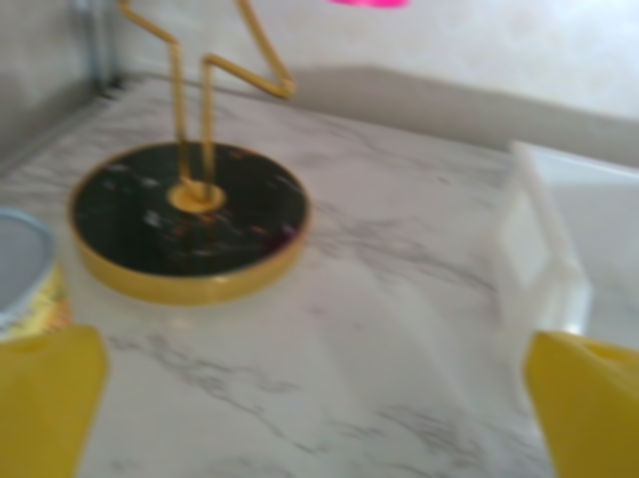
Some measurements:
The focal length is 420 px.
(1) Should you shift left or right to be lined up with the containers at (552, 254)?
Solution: right
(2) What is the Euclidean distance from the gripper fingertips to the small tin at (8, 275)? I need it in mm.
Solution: 132 millimeters
